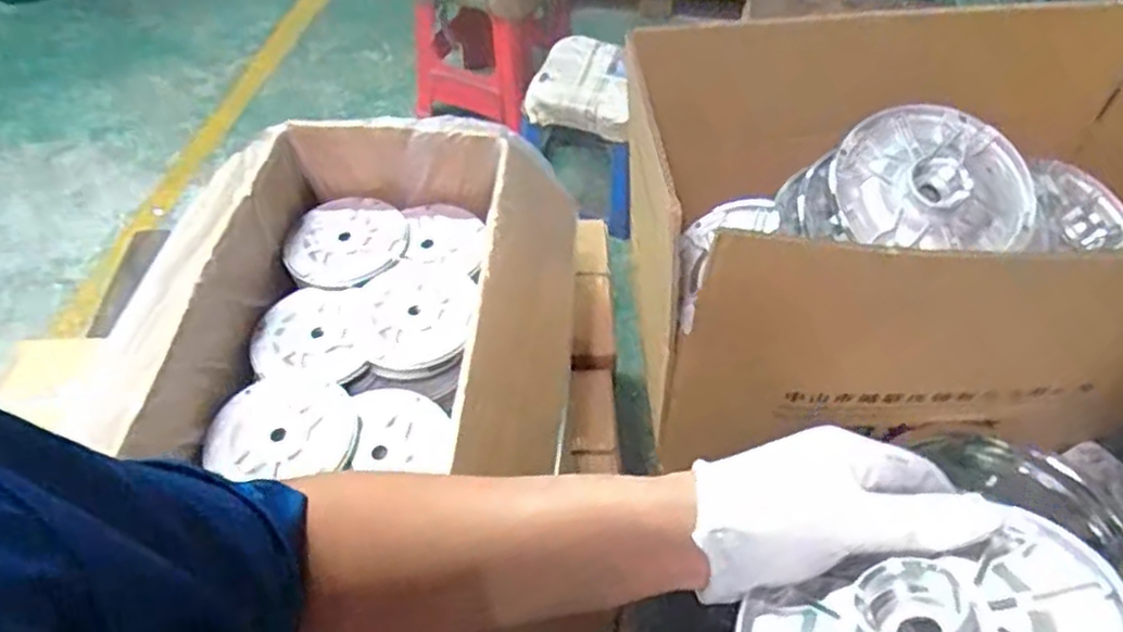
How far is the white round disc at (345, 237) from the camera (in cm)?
87.8
